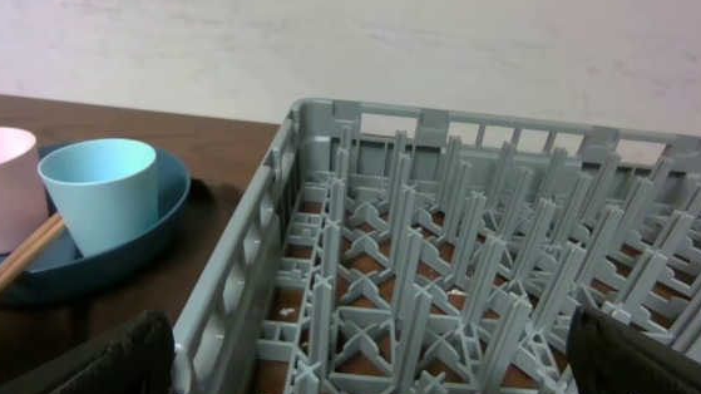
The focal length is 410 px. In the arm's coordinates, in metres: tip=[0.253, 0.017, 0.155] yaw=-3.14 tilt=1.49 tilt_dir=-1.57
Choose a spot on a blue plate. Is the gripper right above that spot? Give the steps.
Blue plate: at (62, 275)
Going straight down, the gripper lands: below the image
Error right in the image ≈ -0.191 m
Error up in the image ≈ 0.137 m
Image right, in the arm's axes = (cos(yaw), sin(yaw)) = (cos(-3.14), sin(-3.14)) = (-1.000, -0.002)
Image up, in the arm's axes = (-sin(yaw), cos(yaw)) = (0.002, -1.000)
Move = error right × image right + error up × image up = -0.191 × (-1.000, -0.002) + 0.137 × (0.002, -1.000) = (0.191, -0.137) m
New position = tip + move = (0.253, 0.017) + (0.191, -0.137) = (0.444, -0.120) m
Length of the move = √(0.191² + (-0.137)²) = 0.235 m
Lined up (within 0.02 m)? 0.235 ≥ 0.02, so no
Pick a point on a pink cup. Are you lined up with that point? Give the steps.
Pink cup: at (4, 187)
Going straight down, the gripper lands: below the image
Error right in the image ≈ -0.254 m
Error up in the image ≈ 0.186 m
Image right, in the arm's axes = (cos(yaw), sin(yaw)) = (cos(-3.14), sin(-3.14)) = (-1.000, -0.002)
Image up, in the arm's axes = (-sin(yaw), cos(yaw)) = (0.002, -1.000)
Move = error right × image right + error up × image up = -0.254 × (-1.000, -0.002) + 0.186 × (0.002, -1.000) = (0.254, -0.185) m
New position = tip + move = (0.253, 0.017) + (0.254, -0.185) = (0.507, -0.168) m
Length of the move = √(0.254² + (-0.185)²) = 0.314 m
Lined up (within 0.02 m)? 0.314 ≥ 0.02, so no
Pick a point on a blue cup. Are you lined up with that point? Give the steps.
Blue cup: at (107, 207)
Going straight down, the gripper lands: below the image
Error right in the image ≈ -0.176 m
Error up in the image ≈ 0.176 m
Image right, in the arm's axes = (cos(yaw), sin(yaw)) = (cos(-3.14), sin(-3.14)) = (-1.000, -0.002)
Image up, in the arm's axes = (-sin(yaw), cos(yaw)) = (0.002, -1.000)
Move = error right × image right + error up × image up = -0.176 × (-1.000, -0.002) + 0.176 × (0.002, -1.000) = (0.176, -0.176) m
New position = tip + move = (0.253, 0.017) + (0.176, -0.176) = (0.429, -0.159) m
Length of the move = √(0.176² + (-0.176)²) = 0.249 m
Lined up (within 0.02 m)? 0.249 ≥ 0.02, so no
